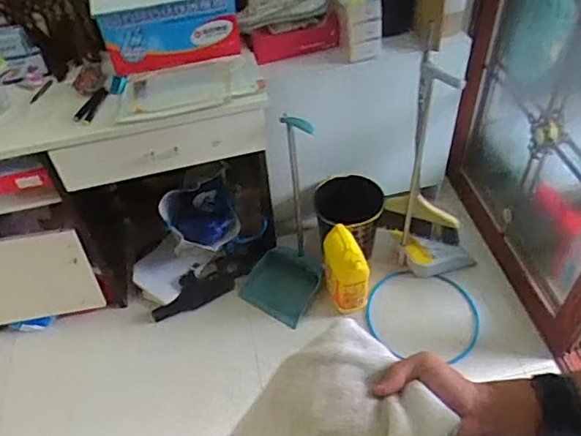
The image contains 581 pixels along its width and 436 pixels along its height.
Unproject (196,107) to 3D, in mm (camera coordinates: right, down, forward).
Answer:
(-222, -260, 1254)

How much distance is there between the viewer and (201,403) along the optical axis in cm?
158.7

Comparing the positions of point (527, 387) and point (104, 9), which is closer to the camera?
point (527, 387)

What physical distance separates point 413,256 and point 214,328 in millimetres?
674

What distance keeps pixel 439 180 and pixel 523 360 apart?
0.60m

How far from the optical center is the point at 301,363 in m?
0.53

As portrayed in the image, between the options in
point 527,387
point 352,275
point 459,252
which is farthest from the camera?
point 459,252

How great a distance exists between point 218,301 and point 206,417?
363 mm

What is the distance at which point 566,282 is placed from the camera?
1.60 metres

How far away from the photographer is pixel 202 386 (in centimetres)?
161.9

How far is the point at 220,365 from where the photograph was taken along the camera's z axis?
1.66 metres

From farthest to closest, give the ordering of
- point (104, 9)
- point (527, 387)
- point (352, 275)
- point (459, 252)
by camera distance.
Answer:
point (459, 252) → point (352, 275) → point (104, 9) → point (527, 387)

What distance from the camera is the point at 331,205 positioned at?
1724 mm

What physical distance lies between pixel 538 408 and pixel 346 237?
1076mm

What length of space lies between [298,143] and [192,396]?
0.82 m

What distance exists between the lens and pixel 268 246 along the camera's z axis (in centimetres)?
177.9

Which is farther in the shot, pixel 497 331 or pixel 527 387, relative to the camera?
pixel 497 331

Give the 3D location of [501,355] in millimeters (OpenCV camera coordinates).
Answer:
(626, 409, 1578)

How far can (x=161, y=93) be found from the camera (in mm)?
1265

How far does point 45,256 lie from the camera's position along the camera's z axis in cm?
153.9

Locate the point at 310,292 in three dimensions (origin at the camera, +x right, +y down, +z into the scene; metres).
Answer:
(0.066, 0.245, 1.735)

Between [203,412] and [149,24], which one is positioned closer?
[149,24]

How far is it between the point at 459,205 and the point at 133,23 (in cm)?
120.8
